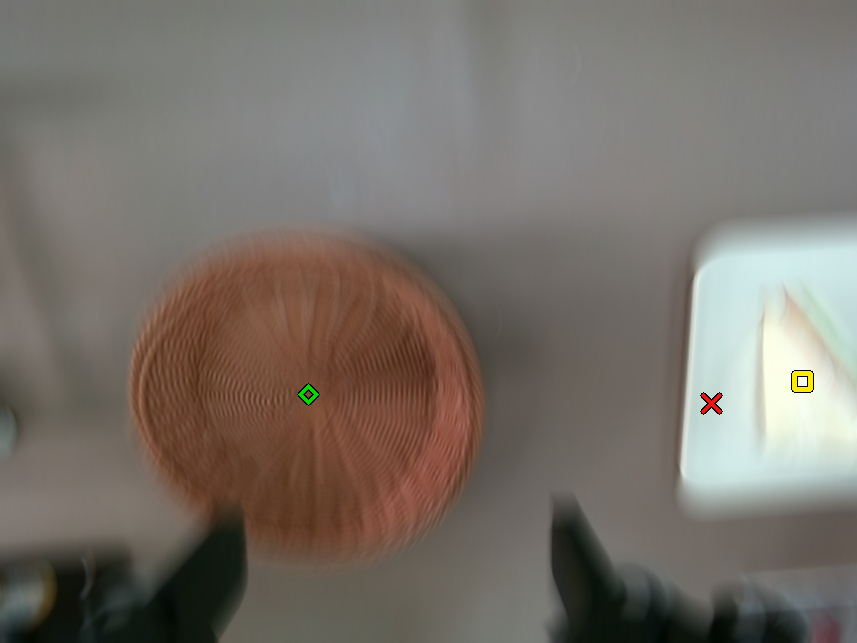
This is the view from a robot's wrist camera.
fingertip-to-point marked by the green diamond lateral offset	left: 0.100 m
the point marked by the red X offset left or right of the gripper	right: 0.283 m
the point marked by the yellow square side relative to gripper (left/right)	right
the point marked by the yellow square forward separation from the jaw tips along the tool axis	0.277 m
